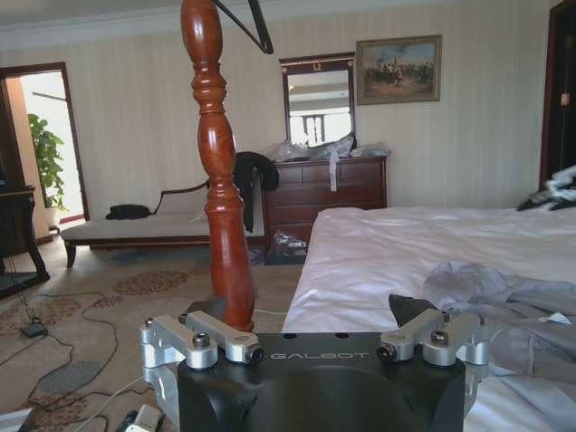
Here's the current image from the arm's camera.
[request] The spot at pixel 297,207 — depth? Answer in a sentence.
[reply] The estimated depth of the spot at pixel 297,207 from the camera is 11.1 feet.
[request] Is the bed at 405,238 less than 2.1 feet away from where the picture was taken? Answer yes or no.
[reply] no
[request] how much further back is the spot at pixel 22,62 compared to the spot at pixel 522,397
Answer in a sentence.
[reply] How much farther the spot at pixel 22,62 is than the spot at pixel 522,397 from the camera: 11.8 feet.
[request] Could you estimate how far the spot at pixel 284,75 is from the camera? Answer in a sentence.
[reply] Judging by eye, the spot at pixel 284,75 is 11.9 feet from the camera.
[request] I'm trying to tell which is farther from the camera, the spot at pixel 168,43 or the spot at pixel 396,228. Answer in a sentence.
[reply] Comparing the spot at pixel 396,228 and the spot at pixel 168,43, the more distant object is the spot at pixel 168,43.
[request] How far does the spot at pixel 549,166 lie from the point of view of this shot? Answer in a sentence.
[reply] Relative to the camera, the spot at pixel 549,166 sits at a depth of 11.2 feet.
